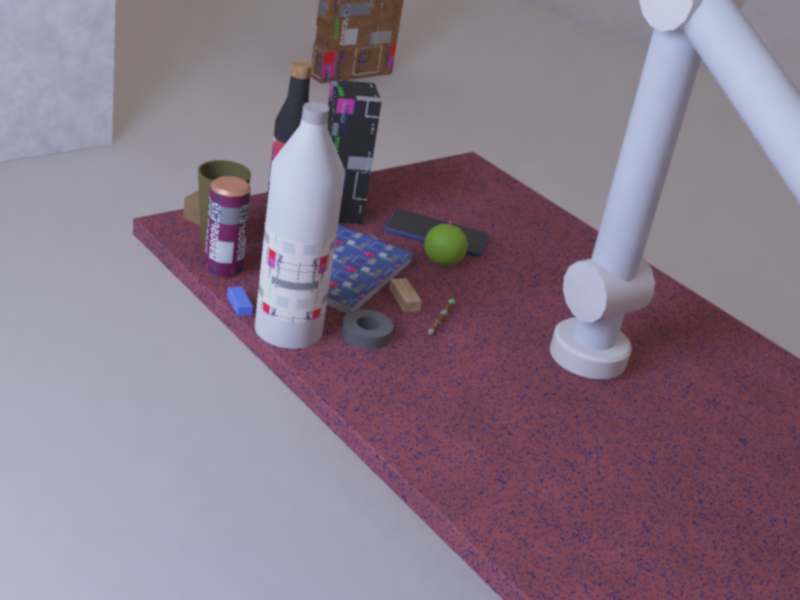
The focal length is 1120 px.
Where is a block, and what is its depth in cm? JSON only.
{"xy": [240, 301], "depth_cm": 147.3}
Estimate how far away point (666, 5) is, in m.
1.238
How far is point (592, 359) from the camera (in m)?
1.456
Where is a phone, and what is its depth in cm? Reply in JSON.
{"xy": [422, 225], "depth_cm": 175.1}
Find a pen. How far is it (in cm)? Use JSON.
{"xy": [441, 317], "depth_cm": 153.1}
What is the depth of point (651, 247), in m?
3.313
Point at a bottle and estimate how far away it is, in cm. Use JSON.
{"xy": [300, 234], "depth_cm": 134.1}
